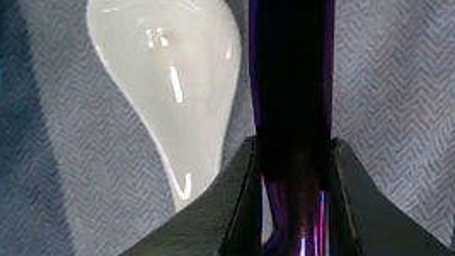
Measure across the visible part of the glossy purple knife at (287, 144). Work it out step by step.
Physical span ≈ 1.5 cm
Edges: (260, 144), (330, 145)
Apparent span = √((330 − 260)² + (145 − 144)²) = 70 px
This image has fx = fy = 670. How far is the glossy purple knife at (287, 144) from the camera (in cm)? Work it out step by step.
Depth = focal length × physical span ÷ apparent span = 670 × 1.5 ÷ 70 = 14.4 cm
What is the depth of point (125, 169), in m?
0.211
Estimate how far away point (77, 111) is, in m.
0.206
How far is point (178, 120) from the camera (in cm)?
20.2
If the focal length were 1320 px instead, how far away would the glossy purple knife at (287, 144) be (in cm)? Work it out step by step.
Depth = focal length × physical span ÷ apparent span = 1320 × 1.5 ÷ 70 = 28.3 cm
